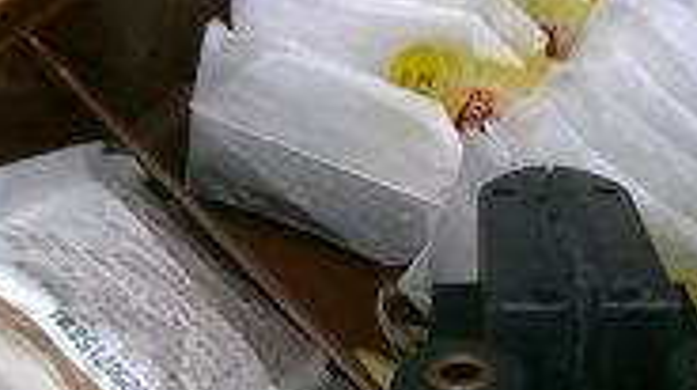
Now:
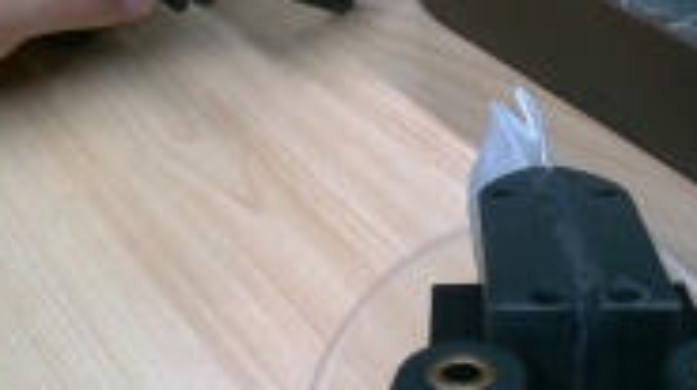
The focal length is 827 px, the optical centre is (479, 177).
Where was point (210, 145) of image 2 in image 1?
out of view
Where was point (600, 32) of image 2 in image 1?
out of view
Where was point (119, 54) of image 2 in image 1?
out of view
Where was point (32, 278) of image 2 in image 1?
out of view
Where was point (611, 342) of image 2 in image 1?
on the gripper
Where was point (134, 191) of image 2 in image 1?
out of view
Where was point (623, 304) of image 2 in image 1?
on the gripper
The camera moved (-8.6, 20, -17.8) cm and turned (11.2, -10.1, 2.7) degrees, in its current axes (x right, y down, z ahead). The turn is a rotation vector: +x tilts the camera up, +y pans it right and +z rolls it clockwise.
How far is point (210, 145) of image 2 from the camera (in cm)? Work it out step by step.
In image 1: out of view, so can't triangulate
Depth ~ 30.8 cm
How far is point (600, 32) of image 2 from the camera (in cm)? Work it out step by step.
In image 1: out of view, so can't triangulate
Depth ~ 23.2 cm
